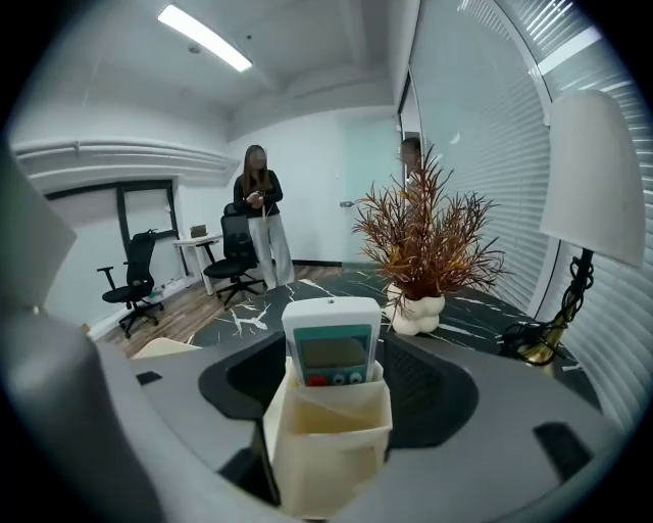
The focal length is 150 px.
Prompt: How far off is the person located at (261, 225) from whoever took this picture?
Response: It's roughly 152.1 centimeters from the lens.

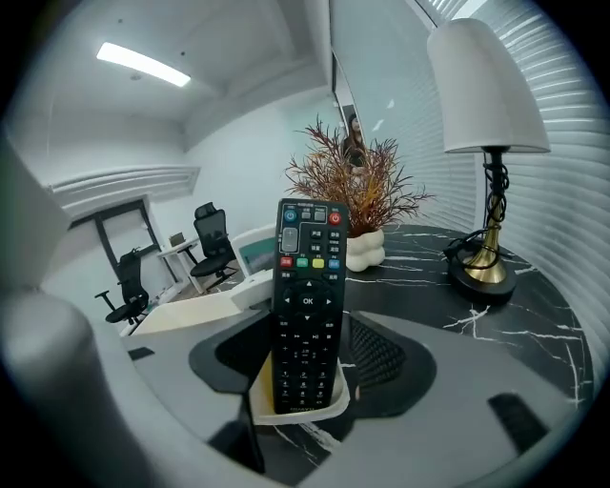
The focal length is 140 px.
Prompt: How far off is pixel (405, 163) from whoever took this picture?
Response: It's roughly 61.2 centimeters from the lens.

